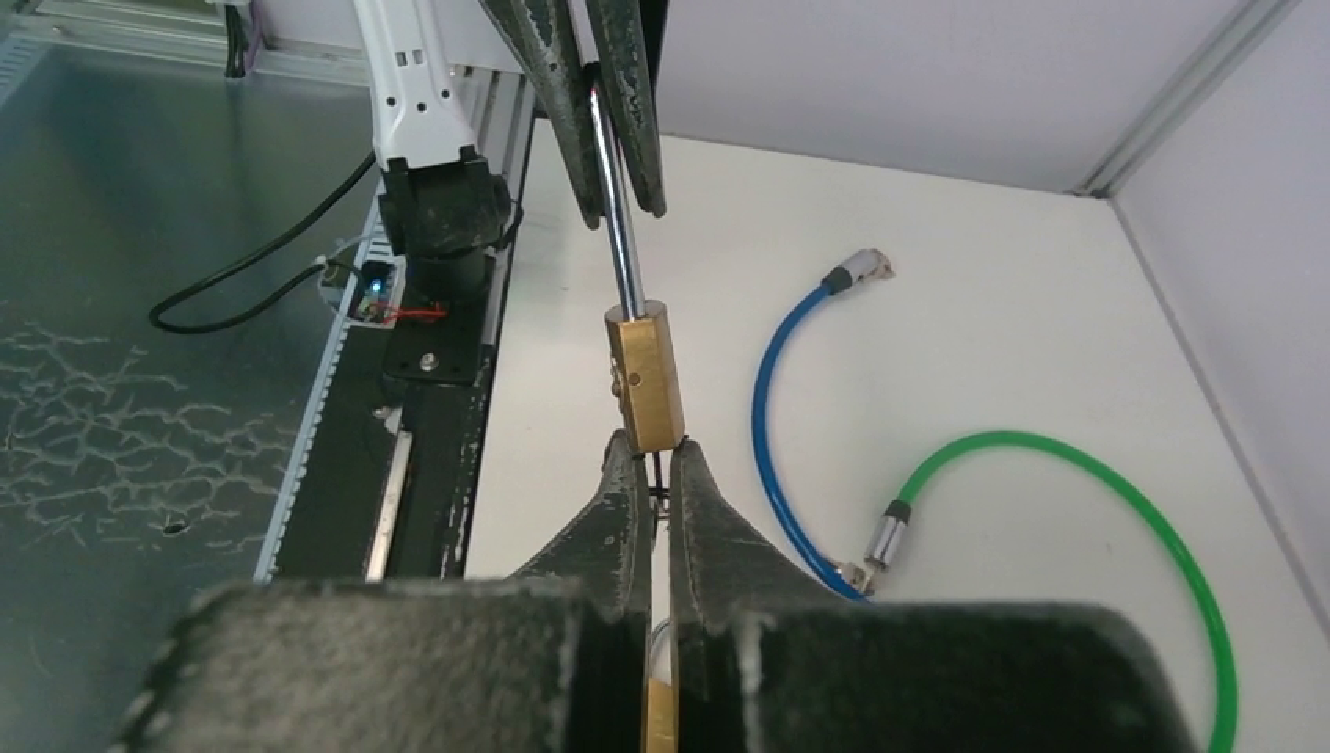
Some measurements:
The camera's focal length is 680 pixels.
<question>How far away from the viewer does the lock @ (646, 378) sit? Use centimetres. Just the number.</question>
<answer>12.7</answer>
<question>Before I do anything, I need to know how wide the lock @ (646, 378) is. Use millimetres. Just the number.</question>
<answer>11</answer>
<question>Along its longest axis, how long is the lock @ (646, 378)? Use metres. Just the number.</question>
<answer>0.026</answer>
